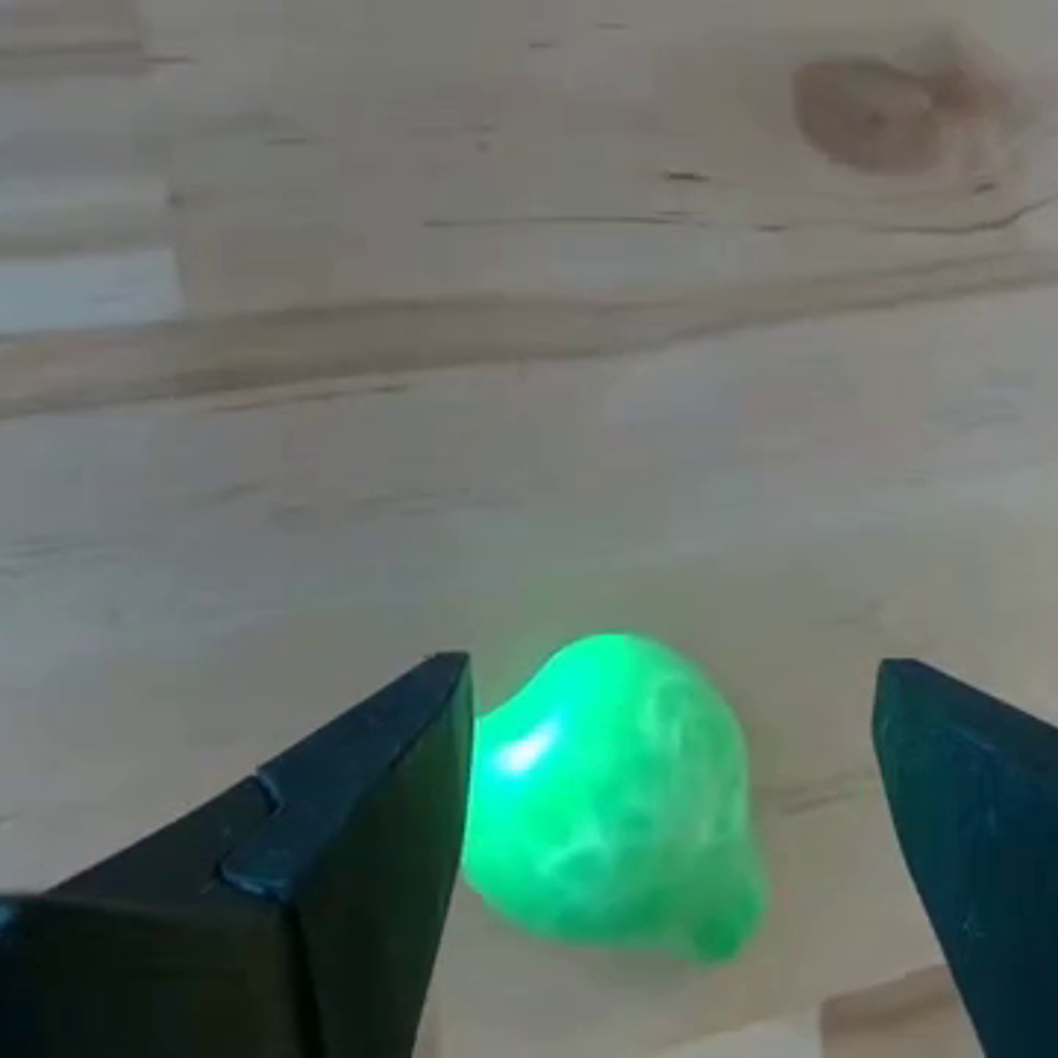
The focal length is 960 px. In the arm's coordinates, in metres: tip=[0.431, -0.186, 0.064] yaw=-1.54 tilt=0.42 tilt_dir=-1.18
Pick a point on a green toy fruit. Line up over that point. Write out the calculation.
Green toy fruit: pixel (612, 853)
Going straight down, the gripper lands at: (548, 614)
Error right in the picture ~ 0.001 m
Error up in the picture ~ -0.029 m
Picture right, in the arm's axes = (cos(yaw), sin(yaw)) = (cos(-1.54), sin(-1.54)) = (0.031, -1.000)
Picture up, in the arm's axes = (-sin(yaw), cos(yaw)) = (1.000, 0.031)
Move = error right * picture right + error up * picture up = 0.001 * (0.031, -1.000) + (-0.029) * (1.000, 0.031) = (-0.029, -0.002) m
New position = tip + move = (0.431, -0.186) + (-0.029, -0.002) = (0.402, -0.188) m
Length of the move = sqrt((-0.029)**2 + (-0.002)**2) = 0.029 m
Lined up already (within 0.02 m)? 0.029 >= 0.02, so no
